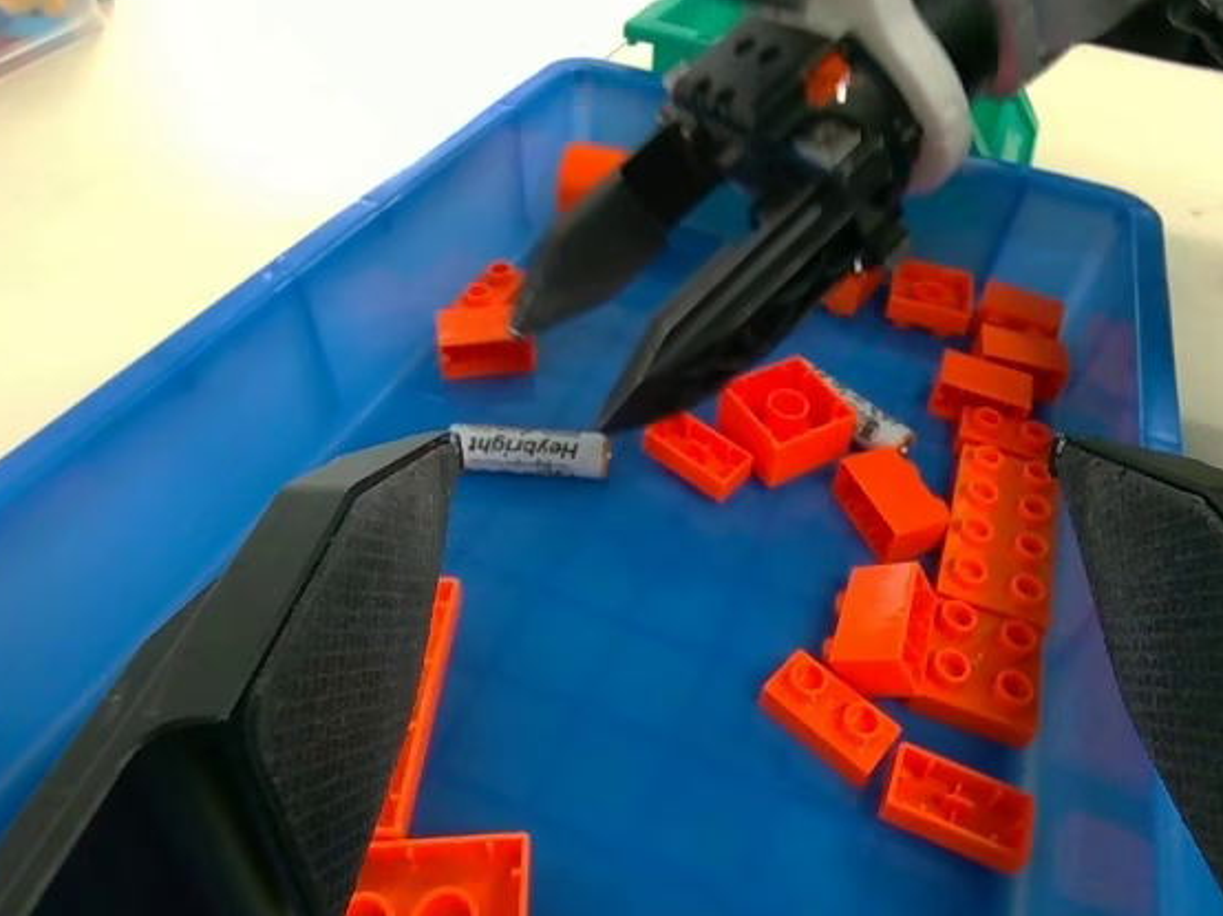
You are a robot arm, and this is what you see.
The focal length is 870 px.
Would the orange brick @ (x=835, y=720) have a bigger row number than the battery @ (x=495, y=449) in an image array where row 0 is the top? yes
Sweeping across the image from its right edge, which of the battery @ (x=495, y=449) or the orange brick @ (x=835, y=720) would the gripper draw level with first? the orange brick
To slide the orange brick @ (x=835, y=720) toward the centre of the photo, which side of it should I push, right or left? right
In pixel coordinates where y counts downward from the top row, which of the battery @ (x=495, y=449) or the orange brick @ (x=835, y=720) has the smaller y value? the battery
